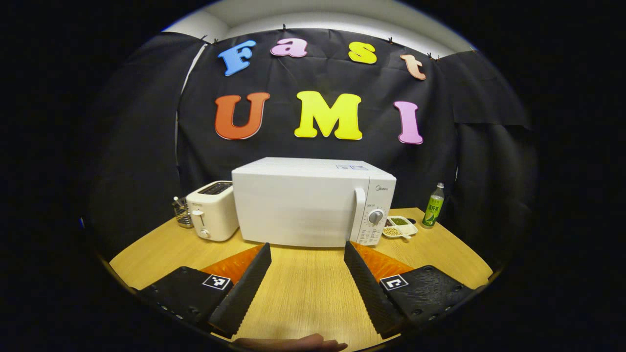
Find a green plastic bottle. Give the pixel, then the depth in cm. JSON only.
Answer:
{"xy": [434, 206], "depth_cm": 44.1}

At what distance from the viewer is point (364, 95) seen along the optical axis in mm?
677

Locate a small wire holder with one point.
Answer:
[181, 213]

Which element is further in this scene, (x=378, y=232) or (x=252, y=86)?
(x=252, y=86)

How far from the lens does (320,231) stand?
0.382m

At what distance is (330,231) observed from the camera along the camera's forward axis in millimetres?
381

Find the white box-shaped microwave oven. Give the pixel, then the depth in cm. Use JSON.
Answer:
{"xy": [313, 202], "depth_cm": 35.4}

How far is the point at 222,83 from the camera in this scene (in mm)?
614

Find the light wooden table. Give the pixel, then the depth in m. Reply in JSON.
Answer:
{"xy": [302, 293], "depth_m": 0.242}

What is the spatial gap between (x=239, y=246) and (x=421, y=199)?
95.8 centimetres

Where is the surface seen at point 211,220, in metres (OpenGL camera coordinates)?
(-0.271, -0.131, -0.350)

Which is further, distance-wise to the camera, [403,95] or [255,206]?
[403,95]

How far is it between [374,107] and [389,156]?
301 mm

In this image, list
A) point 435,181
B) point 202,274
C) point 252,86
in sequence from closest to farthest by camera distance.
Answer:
1. point 202,274
2. point 252,86
3. point 435,181

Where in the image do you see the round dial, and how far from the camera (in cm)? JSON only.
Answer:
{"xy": [375, 217], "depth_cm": 35.3}

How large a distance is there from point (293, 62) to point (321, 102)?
1.084 ft

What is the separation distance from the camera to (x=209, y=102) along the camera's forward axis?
63.2cm

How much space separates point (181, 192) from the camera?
2.246 ft

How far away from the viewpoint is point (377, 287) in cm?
6.7

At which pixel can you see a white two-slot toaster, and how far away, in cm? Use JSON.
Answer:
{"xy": [214, 210], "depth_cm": 35.1}

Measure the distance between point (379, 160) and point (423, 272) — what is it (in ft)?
2.431

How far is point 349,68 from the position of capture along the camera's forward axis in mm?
637

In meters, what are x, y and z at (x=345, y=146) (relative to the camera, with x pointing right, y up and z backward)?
(0.170, 0.178, -0.742)
